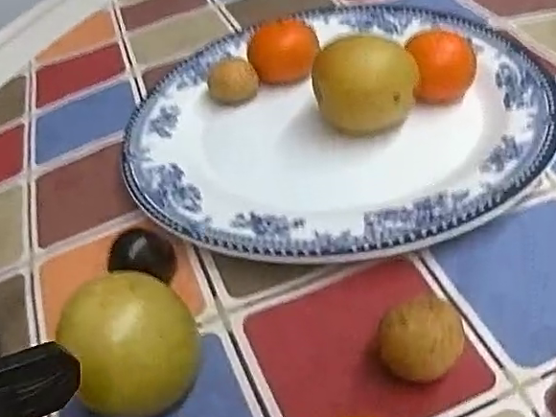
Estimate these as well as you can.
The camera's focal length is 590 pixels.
[request] If I poke the right side of the little tan round fruit at (x=419, y=342), as seen in the image, does it move closer to the large yellow-green fruit at (x=131, y=334)?
[reply] Yes
[request] Suppose a bug flipped the camera feed horizontally. Would the large yellow-green fruit at (x=131, y=334) then show up to the right or left of the little tan round fruit at (x=419, y=342)?
[reply] Right
